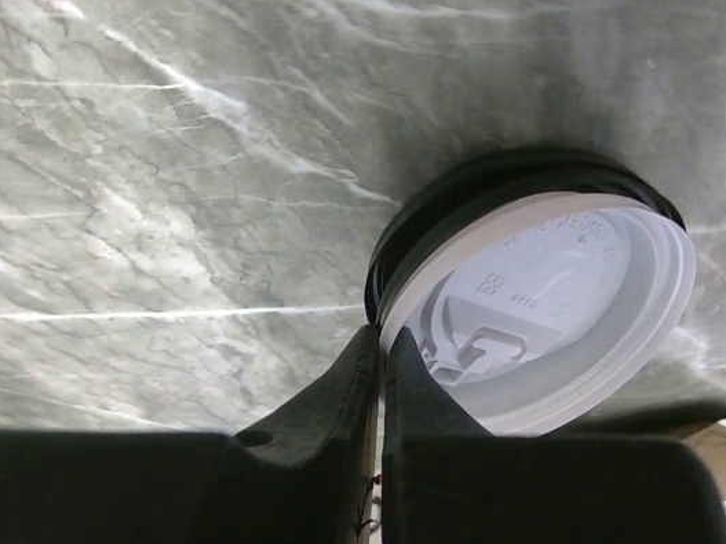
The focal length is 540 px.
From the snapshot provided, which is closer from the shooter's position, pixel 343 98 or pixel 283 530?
pixel 283 530

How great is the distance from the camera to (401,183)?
0.148 meters

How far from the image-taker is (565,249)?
150 mm

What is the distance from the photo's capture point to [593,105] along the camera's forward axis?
134mm

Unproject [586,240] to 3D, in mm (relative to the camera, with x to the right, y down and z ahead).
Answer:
(63, -9, 149)

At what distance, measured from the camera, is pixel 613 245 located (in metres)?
0.153

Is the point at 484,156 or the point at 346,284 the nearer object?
the point at 484,156

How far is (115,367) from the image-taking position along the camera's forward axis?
0.199 meters

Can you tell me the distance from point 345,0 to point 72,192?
0.275 ft

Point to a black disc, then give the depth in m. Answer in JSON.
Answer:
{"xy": [532, 160], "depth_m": 0.142}

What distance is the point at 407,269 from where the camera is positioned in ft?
0.450

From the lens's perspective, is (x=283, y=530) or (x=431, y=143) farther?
(x=431, y=143)

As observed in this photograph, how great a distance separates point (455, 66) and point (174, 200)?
80 millimetres

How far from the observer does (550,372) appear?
179 millimetres

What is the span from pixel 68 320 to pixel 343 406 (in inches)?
4.98

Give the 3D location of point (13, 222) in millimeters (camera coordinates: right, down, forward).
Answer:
(-91, -13, 148)

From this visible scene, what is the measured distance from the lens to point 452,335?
16.3 cm

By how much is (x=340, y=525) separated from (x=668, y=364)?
0.225m

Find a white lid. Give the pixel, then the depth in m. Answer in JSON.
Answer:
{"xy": [546, 307], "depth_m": 0.165}
